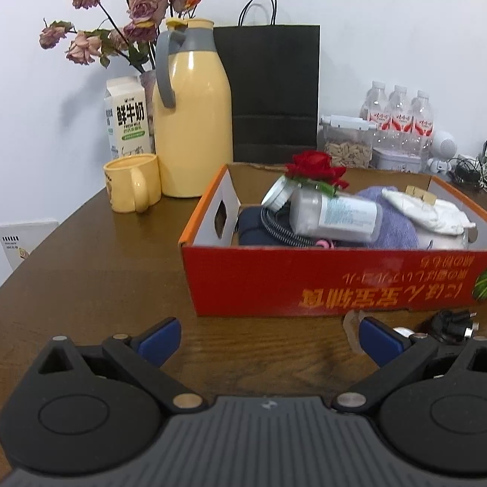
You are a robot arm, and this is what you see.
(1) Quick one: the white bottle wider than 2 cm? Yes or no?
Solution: yes
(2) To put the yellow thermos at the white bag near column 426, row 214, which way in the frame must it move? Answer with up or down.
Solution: down
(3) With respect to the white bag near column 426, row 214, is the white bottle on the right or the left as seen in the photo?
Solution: left
